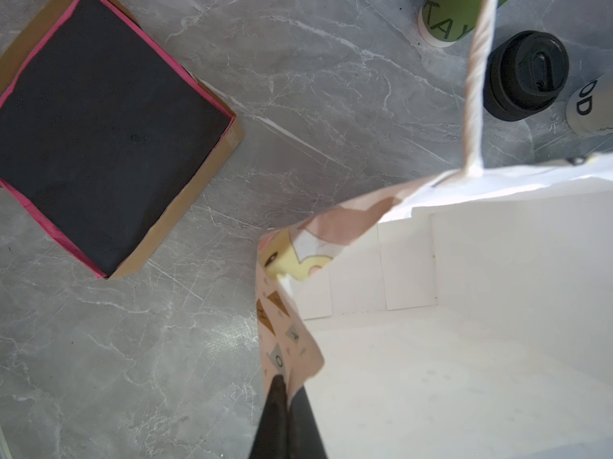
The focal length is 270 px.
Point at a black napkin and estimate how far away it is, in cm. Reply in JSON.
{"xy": [95, 133], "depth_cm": 27.9}
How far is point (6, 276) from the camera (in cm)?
31.8
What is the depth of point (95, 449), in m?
0.330
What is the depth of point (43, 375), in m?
0.324
